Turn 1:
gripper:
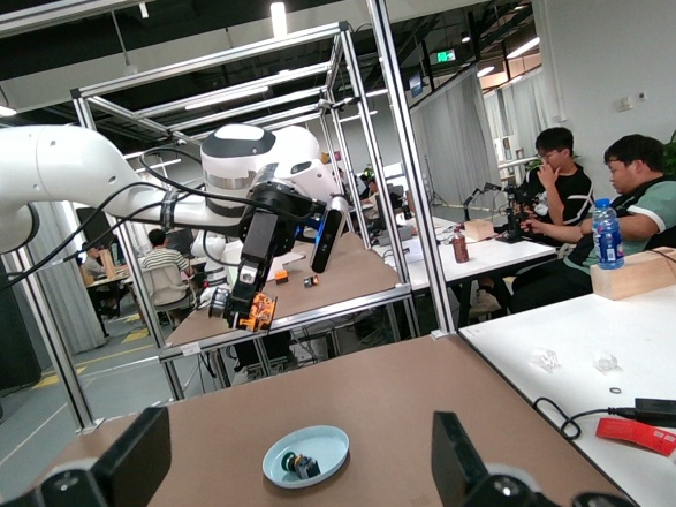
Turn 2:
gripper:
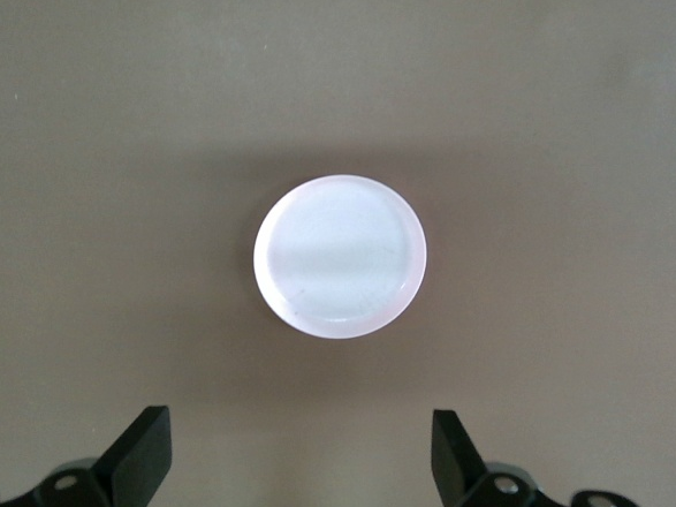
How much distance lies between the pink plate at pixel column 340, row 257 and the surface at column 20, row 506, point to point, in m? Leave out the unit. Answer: 0.398
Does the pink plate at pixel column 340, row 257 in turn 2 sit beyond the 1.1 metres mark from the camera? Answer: No.
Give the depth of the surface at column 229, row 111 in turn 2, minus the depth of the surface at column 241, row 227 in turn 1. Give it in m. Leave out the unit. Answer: -0.206
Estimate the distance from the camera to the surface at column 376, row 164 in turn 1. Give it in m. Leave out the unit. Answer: 2.009
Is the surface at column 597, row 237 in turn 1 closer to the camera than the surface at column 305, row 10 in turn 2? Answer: No.
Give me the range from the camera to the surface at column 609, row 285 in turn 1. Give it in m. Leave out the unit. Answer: 1.339
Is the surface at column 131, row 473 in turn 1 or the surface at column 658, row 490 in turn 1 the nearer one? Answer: surface at column 131, row 473 in turn 1
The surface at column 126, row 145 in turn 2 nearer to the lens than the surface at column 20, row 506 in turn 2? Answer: No.
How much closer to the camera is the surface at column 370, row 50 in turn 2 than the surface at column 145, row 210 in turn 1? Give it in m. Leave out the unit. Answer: 0.224
